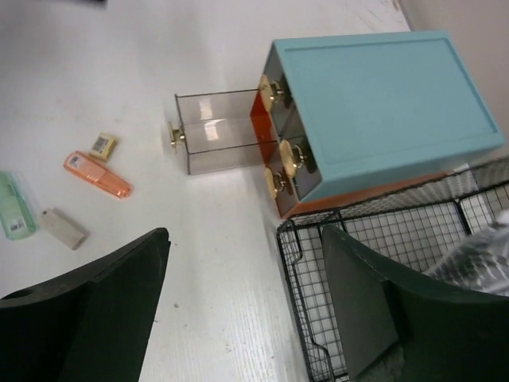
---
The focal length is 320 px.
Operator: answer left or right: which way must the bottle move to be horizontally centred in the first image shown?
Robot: right
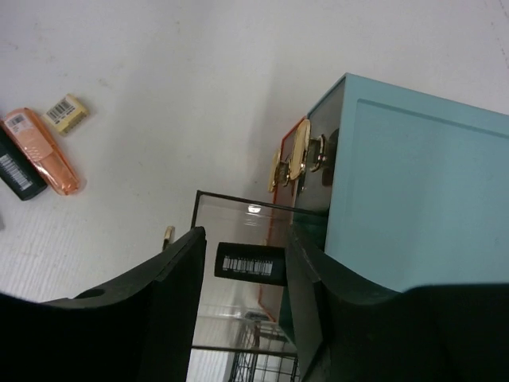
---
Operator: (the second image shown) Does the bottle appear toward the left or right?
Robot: left
